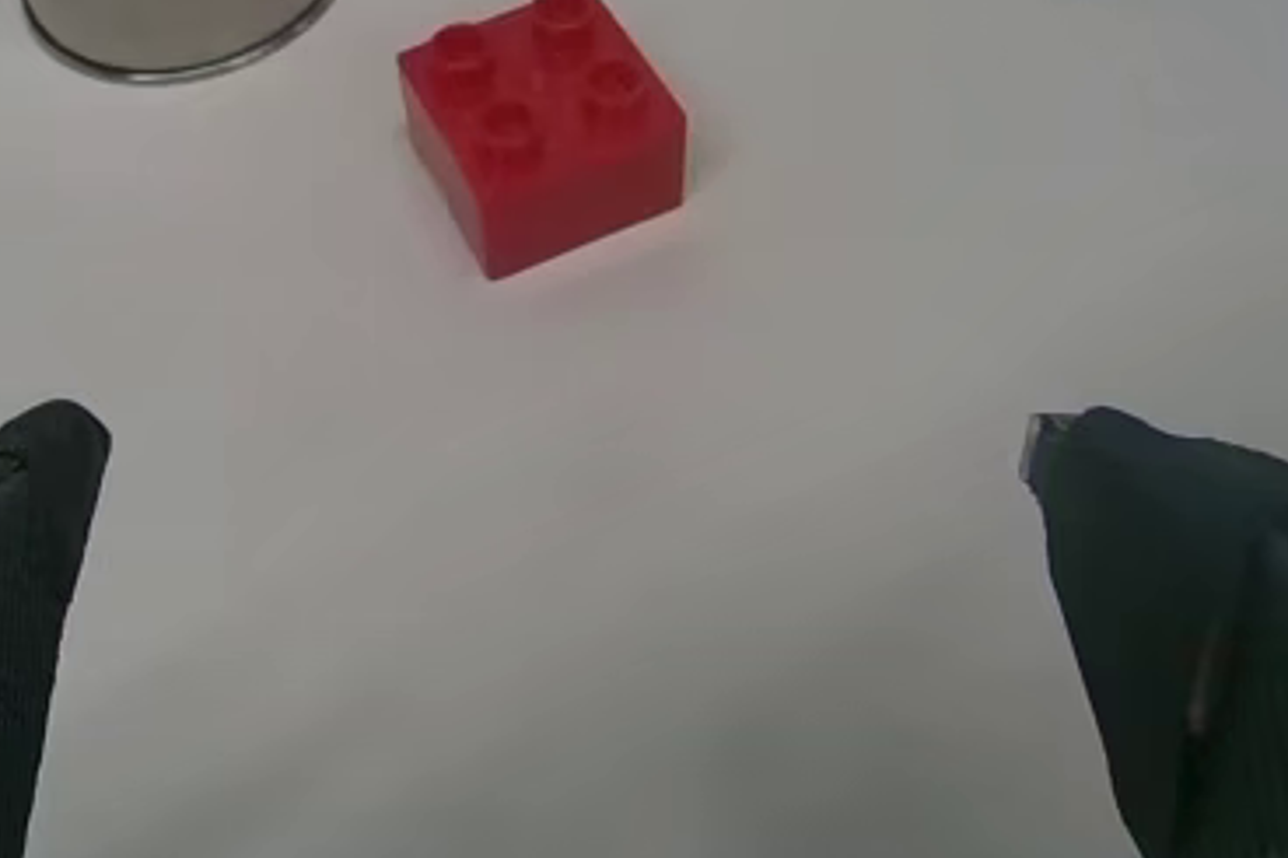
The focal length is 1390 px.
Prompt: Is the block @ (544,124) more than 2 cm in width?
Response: Yes

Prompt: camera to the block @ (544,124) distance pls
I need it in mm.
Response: 185 mm

